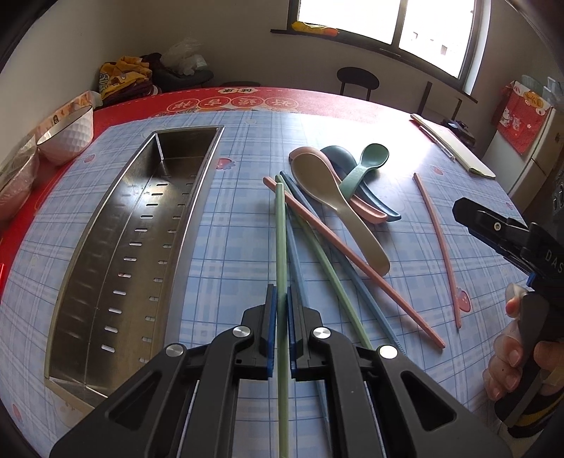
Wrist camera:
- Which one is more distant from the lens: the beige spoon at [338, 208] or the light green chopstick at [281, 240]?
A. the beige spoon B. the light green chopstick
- A.
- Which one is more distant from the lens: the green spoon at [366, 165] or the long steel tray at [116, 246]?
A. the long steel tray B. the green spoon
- B.
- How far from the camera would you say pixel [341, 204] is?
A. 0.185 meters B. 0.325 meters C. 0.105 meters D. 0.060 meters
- A.
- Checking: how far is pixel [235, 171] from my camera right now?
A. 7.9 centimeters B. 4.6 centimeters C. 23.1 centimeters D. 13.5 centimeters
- C.
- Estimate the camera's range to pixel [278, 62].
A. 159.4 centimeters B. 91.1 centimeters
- B.
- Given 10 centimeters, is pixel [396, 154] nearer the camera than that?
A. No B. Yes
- A.
